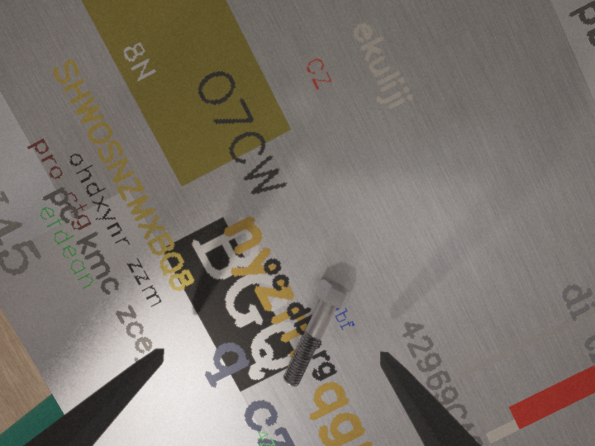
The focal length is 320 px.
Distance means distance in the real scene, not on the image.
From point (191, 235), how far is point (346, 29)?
5.44 inches

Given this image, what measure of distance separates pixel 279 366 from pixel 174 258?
8.4 cm

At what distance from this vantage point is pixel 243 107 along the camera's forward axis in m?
0.169

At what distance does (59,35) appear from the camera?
0.165 meters

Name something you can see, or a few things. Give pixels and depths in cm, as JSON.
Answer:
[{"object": "bolt", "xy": [316, 328], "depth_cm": 16.5}]

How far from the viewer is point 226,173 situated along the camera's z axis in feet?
0.562

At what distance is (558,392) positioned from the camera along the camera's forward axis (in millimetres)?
182

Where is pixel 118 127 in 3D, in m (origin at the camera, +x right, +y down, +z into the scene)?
(-0.096, -0.051, 0.169)

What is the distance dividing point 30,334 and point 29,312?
0.48 inches

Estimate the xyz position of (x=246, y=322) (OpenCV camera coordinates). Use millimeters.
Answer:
(-29, 56, 177)

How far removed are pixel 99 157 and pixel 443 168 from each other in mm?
186

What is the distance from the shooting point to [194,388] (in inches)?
7.06

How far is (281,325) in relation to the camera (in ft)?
0.582

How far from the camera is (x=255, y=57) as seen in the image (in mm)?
167

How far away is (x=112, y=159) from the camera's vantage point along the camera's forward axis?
17.0cm
